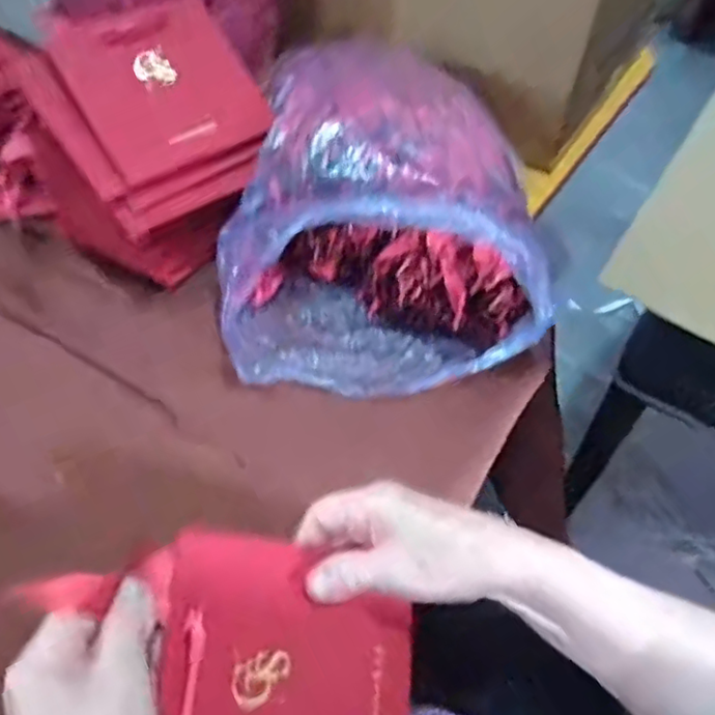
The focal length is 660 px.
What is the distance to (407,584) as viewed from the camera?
34.7 cm

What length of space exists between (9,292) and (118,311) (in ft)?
0.312

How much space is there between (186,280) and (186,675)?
336 mm

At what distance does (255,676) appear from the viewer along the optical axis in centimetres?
34.4

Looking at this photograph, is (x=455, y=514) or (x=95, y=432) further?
(x=95, y=432)

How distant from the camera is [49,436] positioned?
1.642ft

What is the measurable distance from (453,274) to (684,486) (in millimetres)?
699

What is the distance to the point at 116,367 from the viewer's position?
1.767 feet

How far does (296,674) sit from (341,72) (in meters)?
0.462

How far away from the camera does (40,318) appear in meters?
0.554

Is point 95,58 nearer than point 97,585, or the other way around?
point 97,585

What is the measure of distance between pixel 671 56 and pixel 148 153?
146.6 cm

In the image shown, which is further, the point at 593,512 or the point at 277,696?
the point at 593,512

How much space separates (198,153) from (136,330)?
0.513ft

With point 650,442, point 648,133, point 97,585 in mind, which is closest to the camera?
point 97,585

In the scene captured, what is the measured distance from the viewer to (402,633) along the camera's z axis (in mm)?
384

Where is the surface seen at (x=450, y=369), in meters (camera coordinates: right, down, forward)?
(0.073, 0.009, 0.520)

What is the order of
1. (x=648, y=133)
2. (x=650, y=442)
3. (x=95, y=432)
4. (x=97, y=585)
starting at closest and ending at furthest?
(x=97, y=585) → (x=95, y=432) → (x=650, y=442) → (x=648, y=133)

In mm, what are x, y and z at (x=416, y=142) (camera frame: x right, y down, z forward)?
(47, -173, 534)

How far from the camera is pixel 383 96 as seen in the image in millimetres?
551

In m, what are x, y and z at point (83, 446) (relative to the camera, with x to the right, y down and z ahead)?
(-0.209, 0.068, 0.505)

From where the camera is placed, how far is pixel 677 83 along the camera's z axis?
60.63 inches

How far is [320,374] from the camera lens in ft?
1.701
